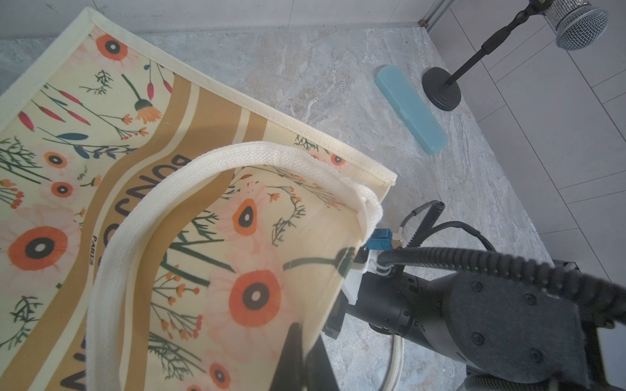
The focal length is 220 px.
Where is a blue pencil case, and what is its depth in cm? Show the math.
Position in the image: (411, 108)
Edge pixels: (381, 67), (441, 149)
Size in the image = sqrt((441 - 381)^2 + (149 - 67)^2) = 102 px
Actual size: about 22.3 cm
Depth = focal length * actual size / size in the image = 220 * 22.3 / 102 = 48.1 cm
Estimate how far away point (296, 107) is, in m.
0.40
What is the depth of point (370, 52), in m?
0.52
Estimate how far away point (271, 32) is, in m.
0.43
